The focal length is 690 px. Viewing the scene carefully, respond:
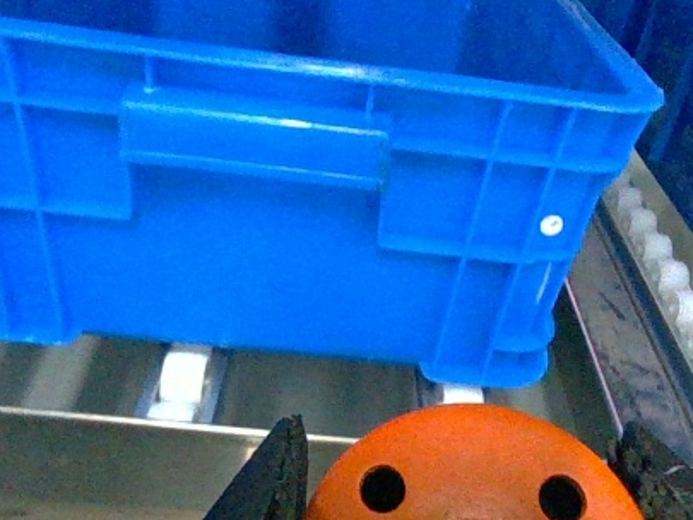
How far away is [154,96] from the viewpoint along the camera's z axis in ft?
0.87

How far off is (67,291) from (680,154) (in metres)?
0.49

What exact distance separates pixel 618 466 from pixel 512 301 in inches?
9.72

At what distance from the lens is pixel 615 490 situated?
0.08m

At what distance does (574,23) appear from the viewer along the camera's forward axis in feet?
1.21

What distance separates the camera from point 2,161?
0.951ft

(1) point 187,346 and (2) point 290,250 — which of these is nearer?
(2) point 290,250

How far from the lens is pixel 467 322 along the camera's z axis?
13.27 inches

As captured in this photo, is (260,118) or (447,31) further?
(447,31)

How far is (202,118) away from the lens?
26.2cm

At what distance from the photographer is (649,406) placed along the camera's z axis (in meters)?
0.35

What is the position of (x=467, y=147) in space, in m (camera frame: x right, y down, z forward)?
(0.049, -0.045, 0.279)

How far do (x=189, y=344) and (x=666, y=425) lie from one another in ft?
0.82

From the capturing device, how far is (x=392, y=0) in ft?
2.12

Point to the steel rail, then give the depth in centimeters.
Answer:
(9, 457), 30.1 centimeters

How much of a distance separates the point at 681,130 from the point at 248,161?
0.45 meters

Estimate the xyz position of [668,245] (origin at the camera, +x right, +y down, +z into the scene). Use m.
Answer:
(0.251, -0.011, 0.529)

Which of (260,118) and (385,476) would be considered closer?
(385,476)
